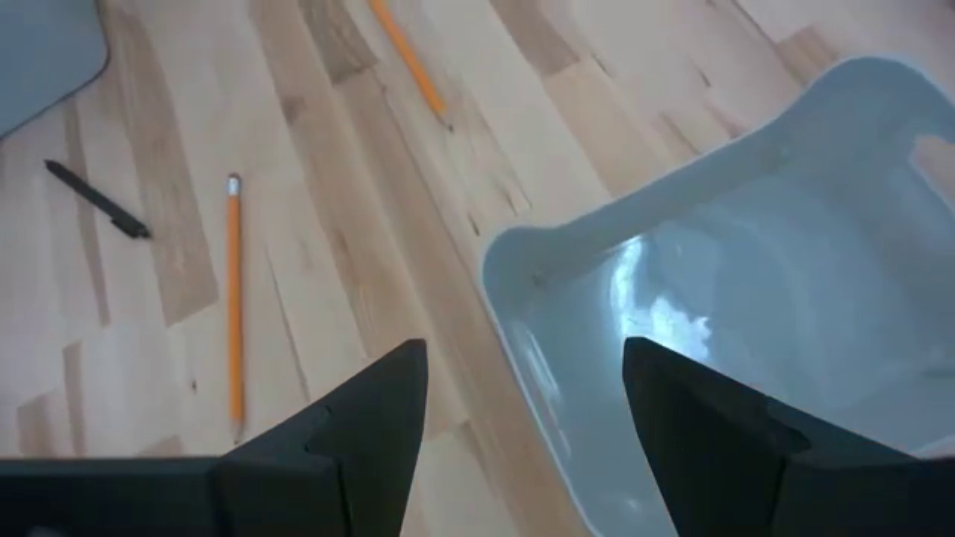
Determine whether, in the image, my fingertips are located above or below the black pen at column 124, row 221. below
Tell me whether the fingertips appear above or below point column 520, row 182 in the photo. below
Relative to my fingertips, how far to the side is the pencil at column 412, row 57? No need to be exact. 6 cm to the left
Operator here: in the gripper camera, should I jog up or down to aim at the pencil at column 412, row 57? up
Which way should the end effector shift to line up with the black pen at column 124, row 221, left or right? left
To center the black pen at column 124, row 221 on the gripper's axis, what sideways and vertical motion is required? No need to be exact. 28 cm to the left; 4 cm down
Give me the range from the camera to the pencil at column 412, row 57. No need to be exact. roughly 35 cm
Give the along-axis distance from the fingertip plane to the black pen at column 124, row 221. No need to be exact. roughly 26 cm
